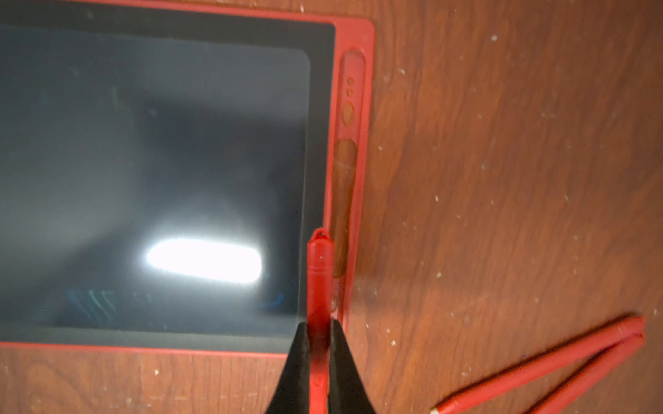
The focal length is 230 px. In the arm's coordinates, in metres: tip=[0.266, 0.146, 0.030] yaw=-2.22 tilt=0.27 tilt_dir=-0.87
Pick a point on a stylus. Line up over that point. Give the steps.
Stylus: pixel (319, 280)
Spot straight below the gripper: (321, 307)
Error right in the image ≈ -0.002 m
Error up in the image ≈ 0.029 m
Image right, in the arm's axes = (cos(yaw), sin(yaw)) = (cos(-2.22), sin(-2.22)) = (-0.605, -0.797)
Image up, in the arm's axes = (-sin(yaw), cos(yaw)) = (0.797, -0.605)
Move = error right × image right + error up × image up = -0.002 × (-0.605, -0.797) + 0.029 × (0.797, -0.605) = (0.024, -0.016) m
New position = tip + move = (0.266, 0.146) + (0.024, -0.016) = (0.290, 0.130) m
Length of the move = √(0.024² + (-0.016)²) = 0.029 m
Already lined up (within 0.02 m)? 0.029 ≥ 0.02, so no
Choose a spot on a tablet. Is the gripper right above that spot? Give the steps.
Tablet: pixel (358, 31)
Spot straight below the gripper: (321, 307)
Error right in the image ≈ 0.015 m
Error up in the image ≈ 0.111 m
Image right, in the arm's axes = (cos(yaw), sin(yaw)) = (cos(-2.22), sin(-2.22)) = (-0.605, -0.797)
Image up, in the arm's axes = (-sin(yaw), cos(yaw)) = (0.797, -0.605)
Move = error right × image right + error up × image up = 0.015 × (-0.605, -0.797) + 0.111 × (0.797, -0.605) = (0.079, -0.079) m
New position = tip + move = (0.266, 0.146) + (0.079, -0.079) = (0.345, 0.067) m
Length of the move = √(0.079² + (-0.079)²) = 0.112 m
Lined up (within 0.02 m)? 0.112 ≥ 0.02, so no
